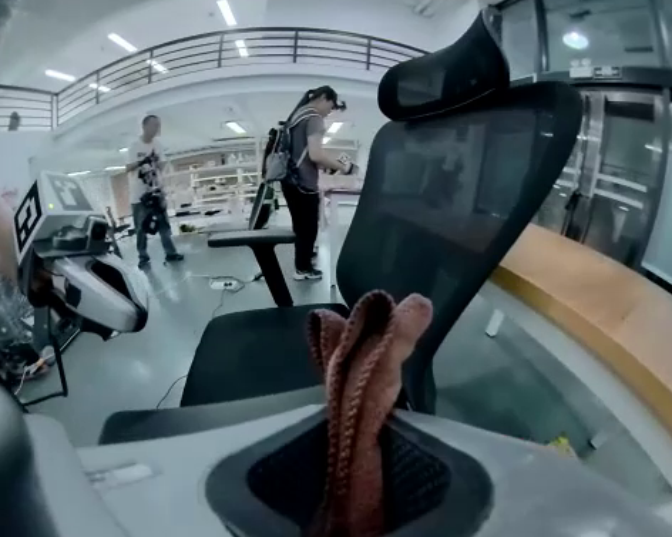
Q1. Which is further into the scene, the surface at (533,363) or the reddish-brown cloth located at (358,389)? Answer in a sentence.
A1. Of the surface at (533,363) and the reddish-brown cloth located at (358,389), the one sitting further away is the surface at (533,363).

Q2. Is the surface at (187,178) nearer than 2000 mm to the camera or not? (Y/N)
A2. N

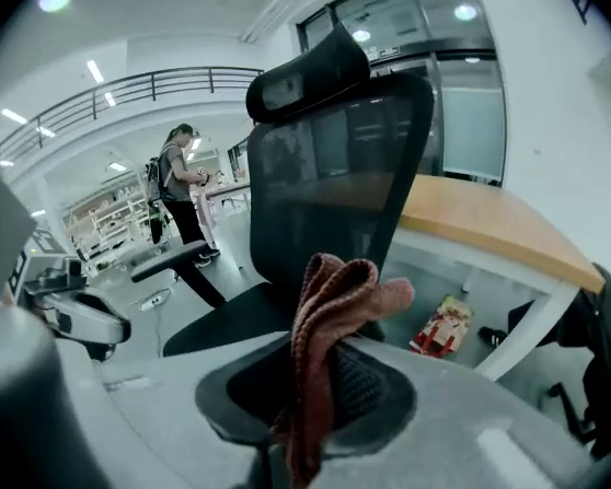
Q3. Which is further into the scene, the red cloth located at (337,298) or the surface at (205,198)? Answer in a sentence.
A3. Of the red cloth located at (337,298) and the surface at (205,198), the one sitting further away is the surface at (205,198).

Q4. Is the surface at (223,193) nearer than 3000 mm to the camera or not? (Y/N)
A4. Y

